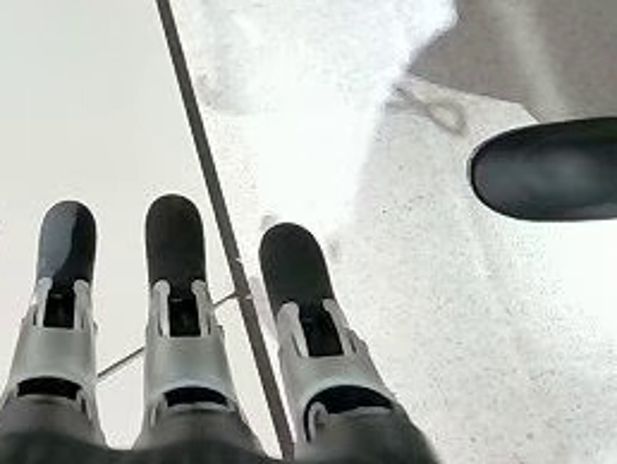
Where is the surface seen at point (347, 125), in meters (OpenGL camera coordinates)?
(0.029, 0.082, -0.574)

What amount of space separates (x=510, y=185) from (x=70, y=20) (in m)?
0.325

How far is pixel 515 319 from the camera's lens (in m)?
0.572

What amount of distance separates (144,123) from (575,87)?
292 millimetres

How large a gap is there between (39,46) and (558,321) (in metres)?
0.400

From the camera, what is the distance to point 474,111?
1.833 ft

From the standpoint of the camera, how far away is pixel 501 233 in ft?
1.861

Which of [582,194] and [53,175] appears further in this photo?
[582,194]

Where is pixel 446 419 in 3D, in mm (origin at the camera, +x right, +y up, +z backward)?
(91, -133, -589)

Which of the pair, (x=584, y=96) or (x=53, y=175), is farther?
(x=584, y=96)

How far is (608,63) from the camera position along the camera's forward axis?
54.2 centimetres

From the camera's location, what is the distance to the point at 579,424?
0.573m

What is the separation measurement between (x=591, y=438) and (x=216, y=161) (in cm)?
31.4

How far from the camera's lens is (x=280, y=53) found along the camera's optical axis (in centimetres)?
57.6

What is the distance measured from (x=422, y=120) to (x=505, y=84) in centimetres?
5.9

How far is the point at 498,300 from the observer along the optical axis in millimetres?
573

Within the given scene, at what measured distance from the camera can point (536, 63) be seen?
54.8 centimetres

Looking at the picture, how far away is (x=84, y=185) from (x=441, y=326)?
30.8 centimetres

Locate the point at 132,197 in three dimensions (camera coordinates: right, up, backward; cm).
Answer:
(-10.4, 1.9, -42.6)

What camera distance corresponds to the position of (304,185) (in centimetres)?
58.5
